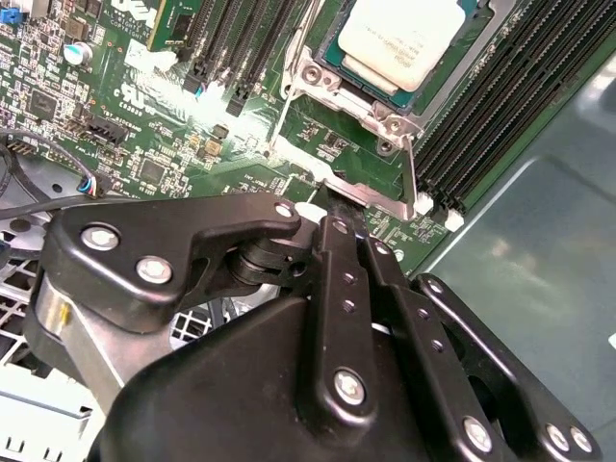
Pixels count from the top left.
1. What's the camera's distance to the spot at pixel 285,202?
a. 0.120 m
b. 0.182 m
a
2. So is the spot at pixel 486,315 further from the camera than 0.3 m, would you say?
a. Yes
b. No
b
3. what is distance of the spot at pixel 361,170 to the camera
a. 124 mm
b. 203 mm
b
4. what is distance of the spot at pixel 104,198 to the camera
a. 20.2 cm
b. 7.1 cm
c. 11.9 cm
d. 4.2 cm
a
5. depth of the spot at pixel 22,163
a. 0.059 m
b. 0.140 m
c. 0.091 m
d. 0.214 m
d
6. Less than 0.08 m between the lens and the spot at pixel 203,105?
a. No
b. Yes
a
